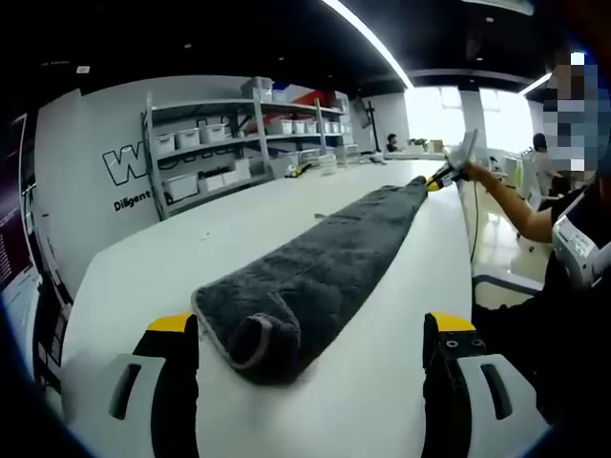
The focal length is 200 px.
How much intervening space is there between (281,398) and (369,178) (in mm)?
956

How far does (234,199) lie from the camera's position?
98.0 centimetres

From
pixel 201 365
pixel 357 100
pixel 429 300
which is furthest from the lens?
pixel 357 100

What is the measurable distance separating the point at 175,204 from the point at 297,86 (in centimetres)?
375.1

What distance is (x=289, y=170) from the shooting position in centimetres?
144.1

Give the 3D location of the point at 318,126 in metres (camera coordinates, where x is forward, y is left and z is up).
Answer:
(3.541, -0.172, 1.963)

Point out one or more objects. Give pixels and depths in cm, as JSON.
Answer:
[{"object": "white table", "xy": [143, 277], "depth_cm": 32.2}]

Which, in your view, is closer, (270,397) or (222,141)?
(270,397)

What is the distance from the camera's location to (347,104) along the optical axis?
4641 millimetres

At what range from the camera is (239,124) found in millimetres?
2854

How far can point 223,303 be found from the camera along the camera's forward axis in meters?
0.22

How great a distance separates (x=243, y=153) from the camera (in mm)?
2992

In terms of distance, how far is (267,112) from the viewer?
10.343ft

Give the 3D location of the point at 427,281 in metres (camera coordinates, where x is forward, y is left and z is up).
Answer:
(0.218, -0.148, -0.066)

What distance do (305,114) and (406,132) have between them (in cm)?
301.9

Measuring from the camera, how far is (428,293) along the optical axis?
197mm

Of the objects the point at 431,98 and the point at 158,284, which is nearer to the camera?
the point at 158,284

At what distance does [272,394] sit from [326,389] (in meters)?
0.04
